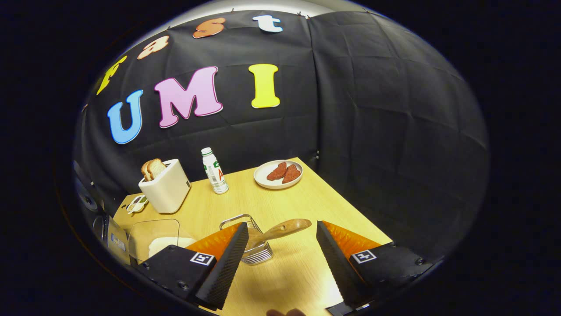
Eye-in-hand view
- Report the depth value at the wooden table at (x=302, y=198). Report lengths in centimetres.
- 44.3 cm
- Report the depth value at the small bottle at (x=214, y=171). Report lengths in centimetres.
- 48.0 cm
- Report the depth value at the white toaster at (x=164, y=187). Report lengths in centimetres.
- 36.2 cm
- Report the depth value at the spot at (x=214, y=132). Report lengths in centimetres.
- 67.6 cm
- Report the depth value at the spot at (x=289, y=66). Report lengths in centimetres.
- 69.1 cm
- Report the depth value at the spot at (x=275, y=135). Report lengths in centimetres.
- 82.8 cm
